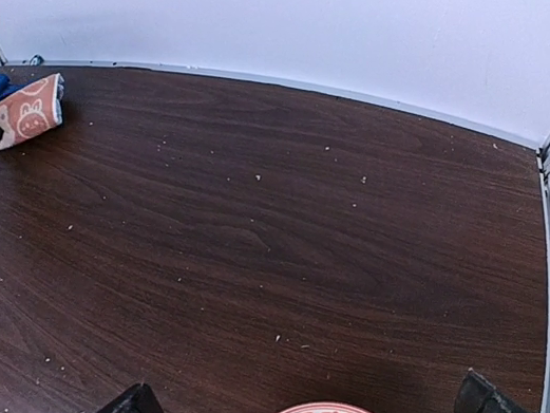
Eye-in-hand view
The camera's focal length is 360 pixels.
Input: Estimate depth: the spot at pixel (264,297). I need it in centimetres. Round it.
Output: Its depth is about 31 cm.
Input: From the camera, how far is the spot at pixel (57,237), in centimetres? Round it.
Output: Approximately 36 cm.
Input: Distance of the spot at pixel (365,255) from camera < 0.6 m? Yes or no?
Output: Yes.
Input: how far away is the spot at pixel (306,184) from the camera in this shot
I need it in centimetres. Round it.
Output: Estimated at 37 cm.
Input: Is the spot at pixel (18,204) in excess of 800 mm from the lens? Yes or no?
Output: No.
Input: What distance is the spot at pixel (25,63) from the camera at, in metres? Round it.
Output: It's roughly 0.66 m from the lens.
